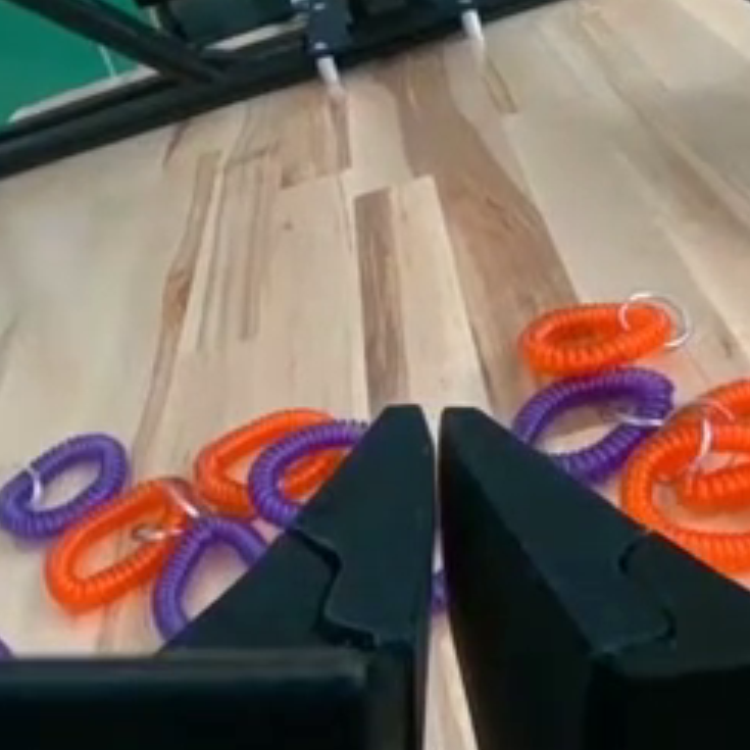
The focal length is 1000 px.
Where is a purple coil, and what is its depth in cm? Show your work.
Location: (38, 521)
Edge pixels: (2, 526), (122, 447)
Apparent size = sqrt((122 - 2)^2 + (526 - 447)^2) = 144 px
True size ≈ 5.3 cm
Depth = focal length * true size / apparent size = 1000 * 5.3 / 144 = 36.8 cm
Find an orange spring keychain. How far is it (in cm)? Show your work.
Location: (589, 338)
Edge pixels: (521, 352), (684, 321)
Apparent size = sqrt((684 - 521)^2 + (352 - 321)^2) = 166 px
True size ≈ 6.0 cm
Depth = focal length * true size / apparent size = 1000 * 6.0 / 166 = 36.1 cm
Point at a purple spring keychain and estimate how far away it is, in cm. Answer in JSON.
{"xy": [206, 534], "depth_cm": 33.0}
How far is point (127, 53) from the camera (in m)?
0.758
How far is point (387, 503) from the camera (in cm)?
7.9
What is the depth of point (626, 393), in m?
0.328
